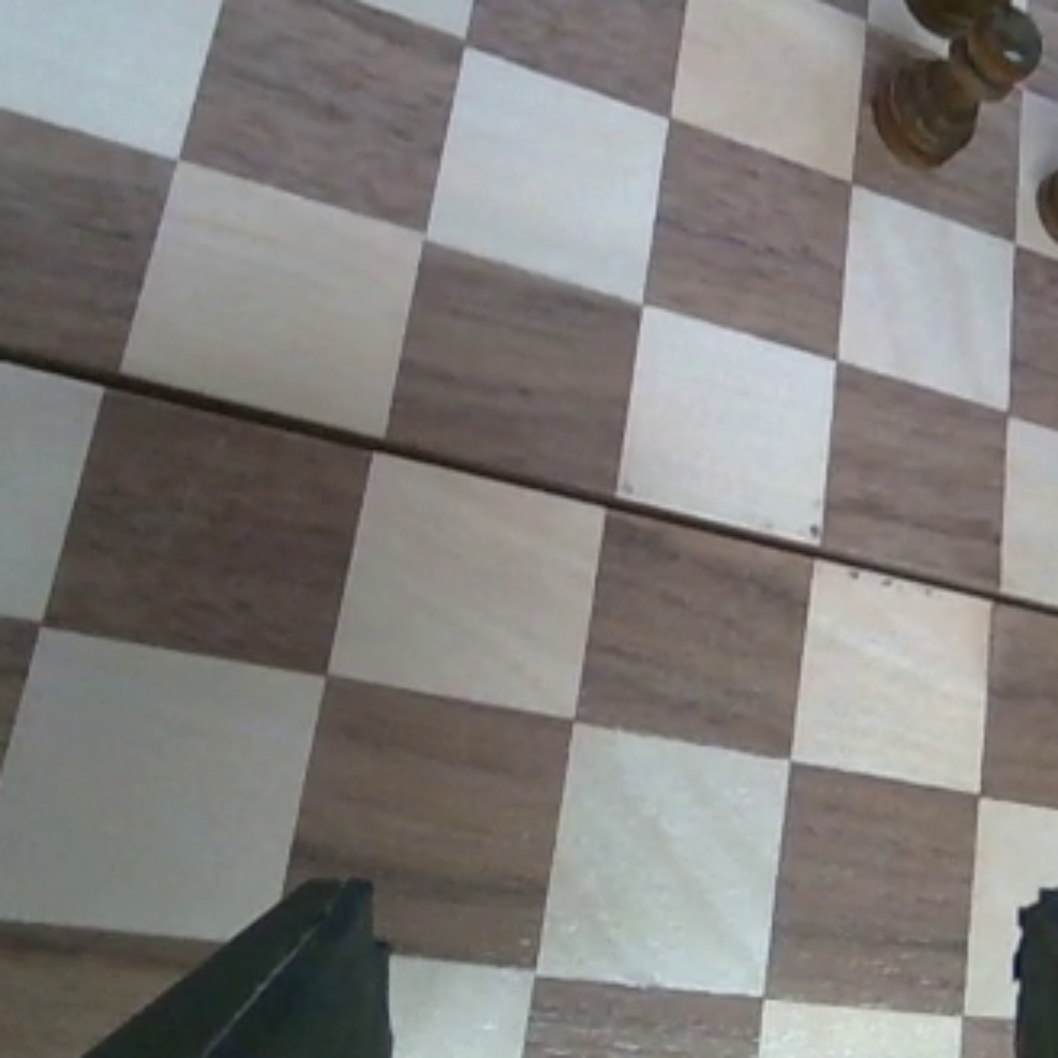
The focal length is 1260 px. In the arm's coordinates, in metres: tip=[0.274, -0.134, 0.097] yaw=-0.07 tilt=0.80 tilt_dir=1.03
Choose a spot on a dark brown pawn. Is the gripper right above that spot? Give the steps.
Dark brown pawn: at (930, 101)
Going straight down, the gripper lands at: (491, 923)
Gap right in the image ≈ 0.059 m
Gap up in the image ≈ 0.116 m
Image right, in the arm's axes = (cos(yaw), sin(yaw)) = (cos(-0.07), sin(-0.07)) = (0.998, -0.070)
Image up, in the arm's axes = (-sin(yaw), cos(yaw)) = (0.070, 0.998)
Move = gap right × image right + gap up × image up = 0.059 × (0.998, -0.070) + 0.116 × (0.070, 0.998) = (0.067, 0.112) m
Goal = tip + move = (0.274, -0.134) + (0.067, 0.112) = (0.341, -0.022) m
Distance to move = √(0.067² + 0.112²) = 0.131 m
Lined up (within 0.02 m)? 0.131 ≥ 0.02, so no
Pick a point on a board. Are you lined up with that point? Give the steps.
Board: at (393, 406)
Going straight down, the gripper lands at: (491, 923)
Gap right in the image ≈ -0.015 m
Gap up in the image ≈ 0.062 m
Image right, in the arm's axes = (cos(yaw), sin(yaw)) = (cos(-0.07), sin(-0.07)) = (0.998, -0.070)
Image up, in the arm's axes = (-sin(yaw), cos(yaw)) = (0.070, 0.998)
Move = gap right × image right + gap up × image up = -0.015 × (0.998, -0.070) + 0.062 × (0.070, 0.998) = (-0.011, 0.063) m
Goal = tip + move = (0.274, -0.134) + (-0.011, 0.063) = (0.263, -0.071) m
Distance to move = √((-0.011)² + 0.063²) = 0.064 m
Lined up (within 0.02 m)? 0.064 ≥ 0.02, so no
